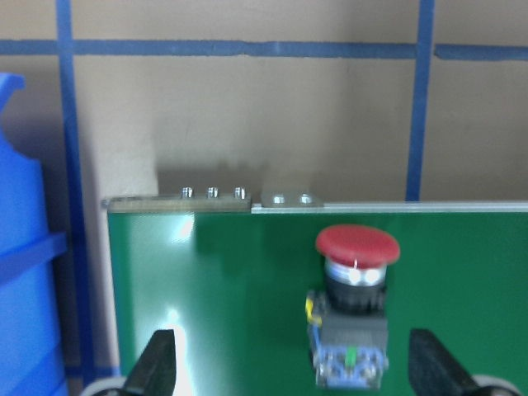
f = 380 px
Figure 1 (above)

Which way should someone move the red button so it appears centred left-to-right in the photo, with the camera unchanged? left
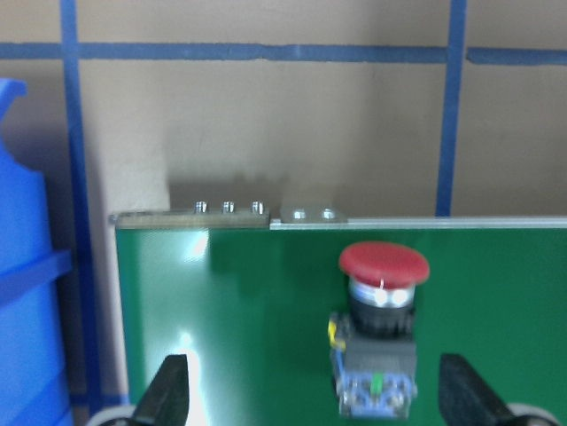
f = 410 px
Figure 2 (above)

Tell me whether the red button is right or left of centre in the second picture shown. right
